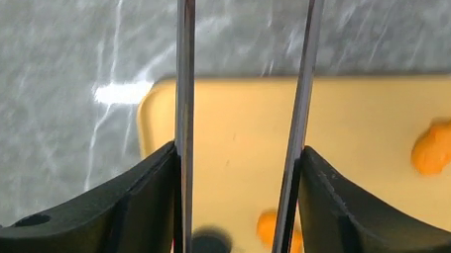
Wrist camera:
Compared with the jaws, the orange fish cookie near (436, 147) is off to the right.
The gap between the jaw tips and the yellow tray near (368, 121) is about 23 centimeters.
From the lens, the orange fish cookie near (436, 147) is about 34 centimeters away.
